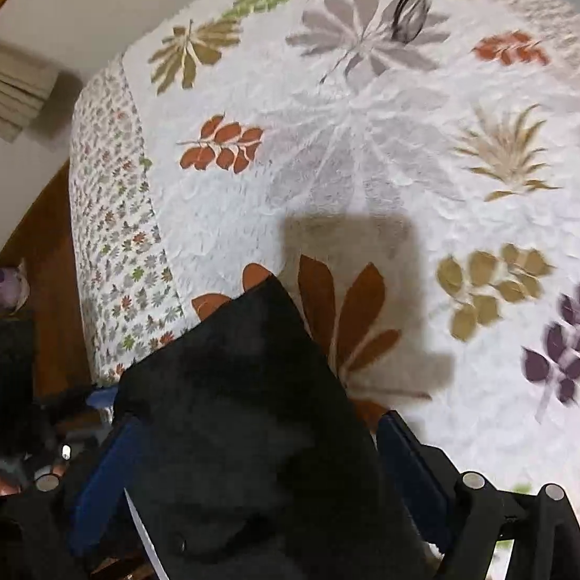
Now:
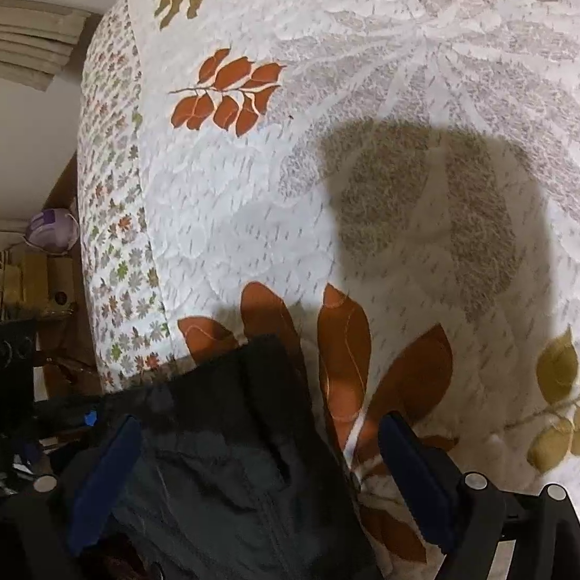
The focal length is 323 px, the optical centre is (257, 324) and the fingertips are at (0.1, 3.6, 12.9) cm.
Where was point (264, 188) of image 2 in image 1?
[256, 205]
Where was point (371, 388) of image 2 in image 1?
[338, 309]
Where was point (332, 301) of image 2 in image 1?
[305, 264]
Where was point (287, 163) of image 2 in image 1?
[270, 188]
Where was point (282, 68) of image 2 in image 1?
[263, 131]
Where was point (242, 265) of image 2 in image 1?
[242, 254]
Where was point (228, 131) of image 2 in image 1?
[228, 170]
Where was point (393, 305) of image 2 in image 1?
[343, 259]
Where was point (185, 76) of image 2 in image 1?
[189, 132]
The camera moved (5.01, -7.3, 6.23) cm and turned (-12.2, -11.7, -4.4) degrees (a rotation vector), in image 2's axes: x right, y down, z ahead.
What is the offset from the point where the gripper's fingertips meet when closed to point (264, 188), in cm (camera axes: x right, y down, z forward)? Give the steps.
Same point in image 1: (256, 205)
Lens distortion: small
Corrected for the turn = (256, 205) rotated by (12.2, 11.7, 4.4) degrees = (340, 117)
Disparity in x = 340 - 264 = 76 px
Pixels from centre = 340 - 257 = 83 px
Depth = (focal length * move right - pixels from centre * move ahead) / disparity = (323 * 5.01 - 83 * 6.23) / 76 = (1618.23 - 517.09) / 76 = 1101.14 / 76 = 14.5 cm
Right of the camera ~ 0.3 cm
Down from the camera ~ -6.5 cm
From the fingertips = (right, down, depth) - fingertips = (0.3, -6.5, 14.5) - (0.1, 3.6, 12.9) = (0.2, -10.1, 1.6) cm
Between the fingers? no
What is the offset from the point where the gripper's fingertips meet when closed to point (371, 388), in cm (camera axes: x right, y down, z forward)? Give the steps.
Same point in image 1: (338, 309)
Lens distortion: small
Corrected for the turn = (338, 309) rotated by (12.2, 11.7, 4.4) degrees = (421, 244)
Disparity in y = 244 - 388 = -144 px
Pixels from centre = 244 - 324 = -80 px
Depth = (focal length * move down - pixels from centre * move ahead) / disparity = (323 * (-7.3) - (-80) * 6.23) / (-144) = (-2357.9 - (-498.4)) / (-144) = -1859.5 / (-144) = 12.9 cm
Right of the camera ~ 4.8 cm
Down from the camera ~ 2.7 cm
From the fingertips = (right, down, depth) - fingertips = (4.8, 2.7, 12.9) - (0.1, 3.6, 12.9) = (4.7, -0.9, 0.0) cm
Between the fingers? maybe
